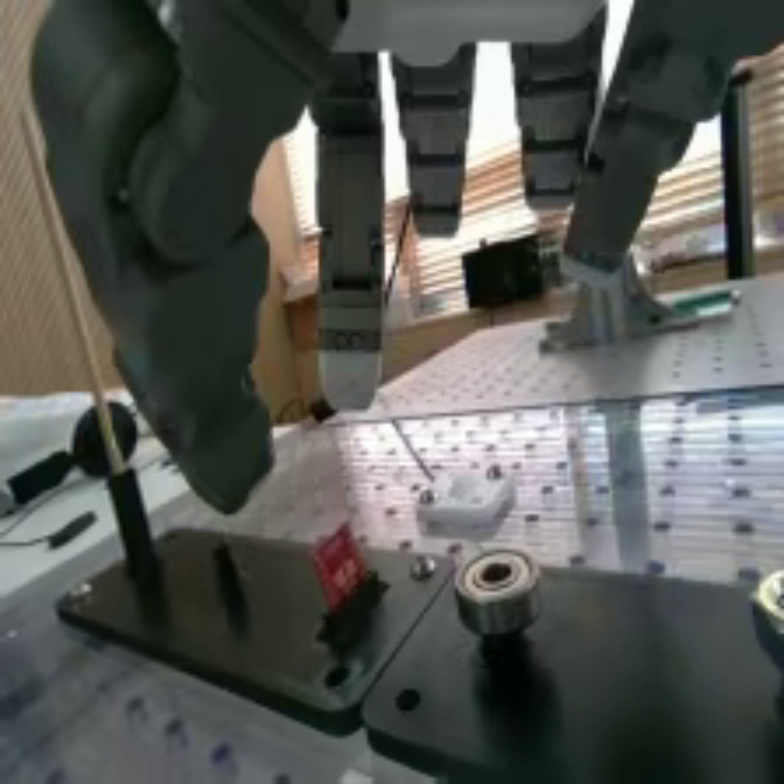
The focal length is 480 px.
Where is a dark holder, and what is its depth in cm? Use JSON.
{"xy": [355, 610], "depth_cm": 16.3}
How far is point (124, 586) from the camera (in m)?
0.235
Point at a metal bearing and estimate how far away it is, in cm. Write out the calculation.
Location: (498, 593)
Edges: (456, 595), (533, 595)
Size in pixels = 533 - 456 = 77 px
Actual size: about 2.0 cm
Distance from the camera = focal length * actual size / size in pixels = 480 * 2.0 / 77 = 12.5 cm
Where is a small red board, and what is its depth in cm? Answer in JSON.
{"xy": [337, 565], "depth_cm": 16.7}
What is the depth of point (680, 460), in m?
0.221
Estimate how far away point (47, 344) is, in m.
2.156
